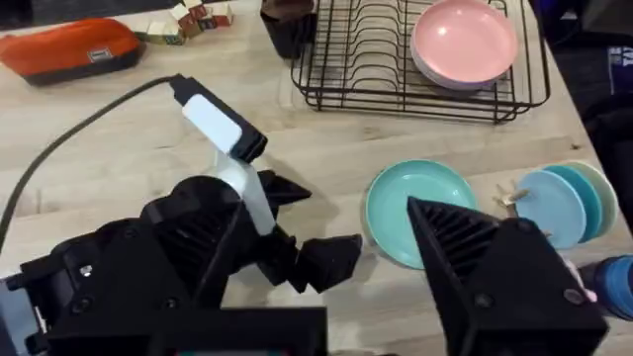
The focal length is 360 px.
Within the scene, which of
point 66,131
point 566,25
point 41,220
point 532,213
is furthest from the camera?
point 566,25

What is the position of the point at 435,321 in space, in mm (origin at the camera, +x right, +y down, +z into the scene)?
(169, 220, 532)

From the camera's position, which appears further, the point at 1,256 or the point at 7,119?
the point at 7,119

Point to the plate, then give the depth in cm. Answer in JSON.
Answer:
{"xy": [397, 202], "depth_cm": 58.8}

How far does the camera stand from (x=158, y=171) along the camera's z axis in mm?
627

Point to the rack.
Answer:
(403,101)

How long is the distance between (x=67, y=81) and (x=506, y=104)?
0.79 meters

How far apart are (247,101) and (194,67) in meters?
0.13

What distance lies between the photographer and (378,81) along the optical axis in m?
0.67

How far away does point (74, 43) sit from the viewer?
63.5 centimetres

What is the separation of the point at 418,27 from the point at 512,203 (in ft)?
1.11

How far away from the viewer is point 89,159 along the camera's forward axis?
2.097ft

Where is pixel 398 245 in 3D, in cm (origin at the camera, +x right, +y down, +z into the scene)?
(12.0, 11.3, 56.1)

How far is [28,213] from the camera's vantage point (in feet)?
2.00

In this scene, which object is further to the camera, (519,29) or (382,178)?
(519,29)

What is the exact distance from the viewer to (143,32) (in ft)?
2.29

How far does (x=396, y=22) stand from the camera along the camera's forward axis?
0.72 m

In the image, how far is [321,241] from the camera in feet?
1.25

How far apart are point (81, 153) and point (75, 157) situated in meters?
0.01
